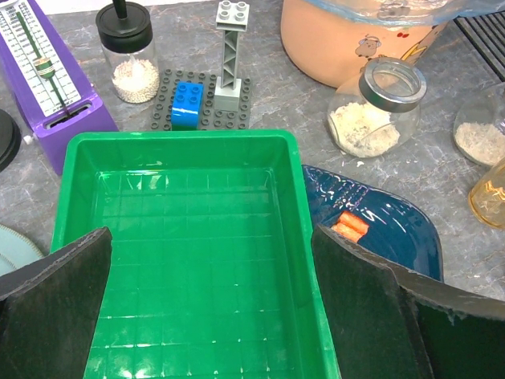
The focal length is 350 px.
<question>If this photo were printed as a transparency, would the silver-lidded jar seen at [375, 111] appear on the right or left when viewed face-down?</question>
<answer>Left.</answer>
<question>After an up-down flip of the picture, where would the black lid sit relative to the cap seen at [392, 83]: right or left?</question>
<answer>Left.</answer>
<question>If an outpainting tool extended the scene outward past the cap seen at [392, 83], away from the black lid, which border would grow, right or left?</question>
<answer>Right.</answer>
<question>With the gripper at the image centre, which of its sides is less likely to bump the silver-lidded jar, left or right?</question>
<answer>Left.</answer>
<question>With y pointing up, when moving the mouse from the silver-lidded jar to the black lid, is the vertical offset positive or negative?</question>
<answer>Positive.</answer>
